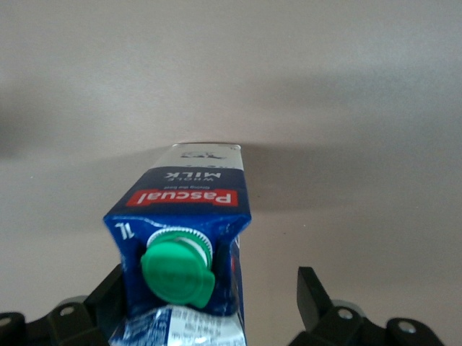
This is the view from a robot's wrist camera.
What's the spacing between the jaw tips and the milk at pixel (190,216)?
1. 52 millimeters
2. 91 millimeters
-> 1.
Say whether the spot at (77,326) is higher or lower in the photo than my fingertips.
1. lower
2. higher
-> 1.
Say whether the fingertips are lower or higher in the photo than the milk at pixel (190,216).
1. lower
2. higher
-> 1.
